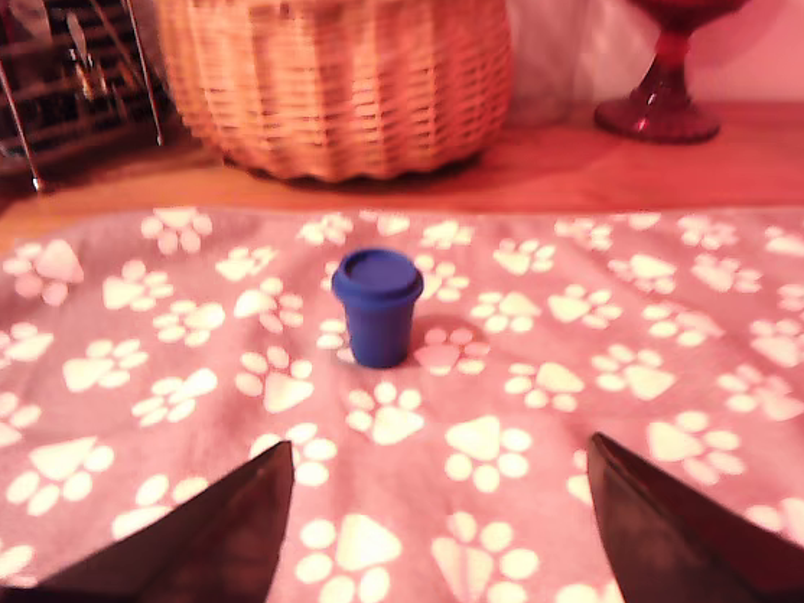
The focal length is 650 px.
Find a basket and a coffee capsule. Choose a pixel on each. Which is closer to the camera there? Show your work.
Basket: pixel (331, 61), depth ≈ 34.9 cm
Coffee capsule: pixel (377, 305), depth ≈ 24.4 cm
Compare the depths: 24.4 < 34.9
Closer: coffee capsule
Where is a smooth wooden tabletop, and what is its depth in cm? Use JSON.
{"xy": [752, 163], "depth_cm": 44.5}
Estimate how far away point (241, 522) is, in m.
0.100
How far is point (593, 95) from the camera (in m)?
0.537
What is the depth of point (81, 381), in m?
0.262
